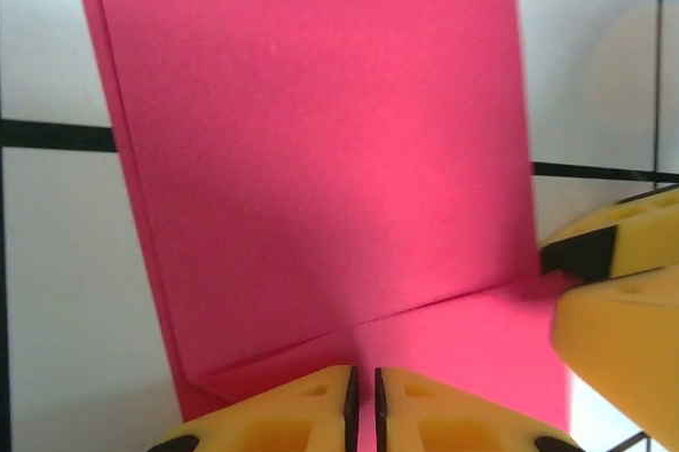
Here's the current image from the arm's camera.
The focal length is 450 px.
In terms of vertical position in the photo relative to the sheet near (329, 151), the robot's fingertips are further down.
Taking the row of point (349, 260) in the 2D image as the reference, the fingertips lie below it.
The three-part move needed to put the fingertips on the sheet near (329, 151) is 0.8cm to the left, 4.4cm up and 2.0cm forward.
